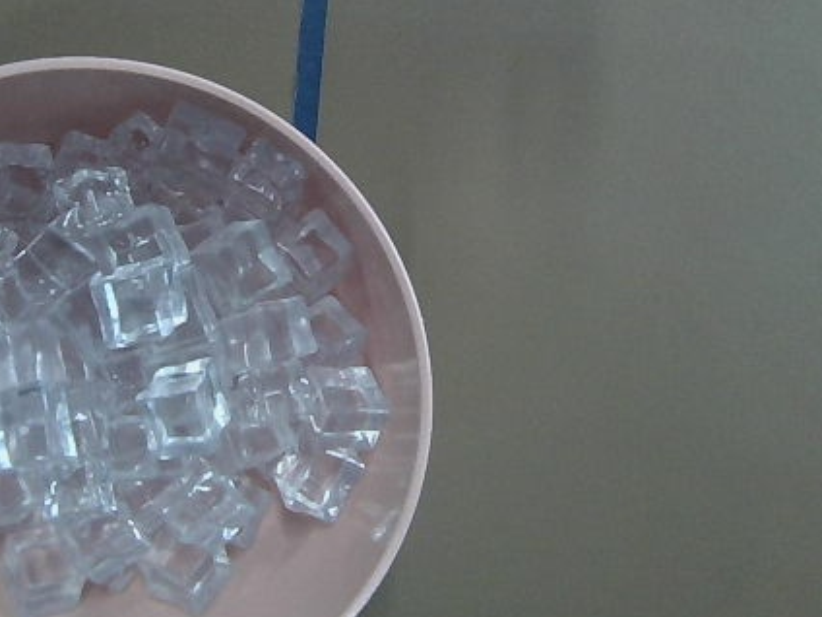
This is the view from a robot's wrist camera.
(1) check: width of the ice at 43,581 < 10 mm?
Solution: no
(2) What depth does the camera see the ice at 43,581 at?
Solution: around 30.5 cm
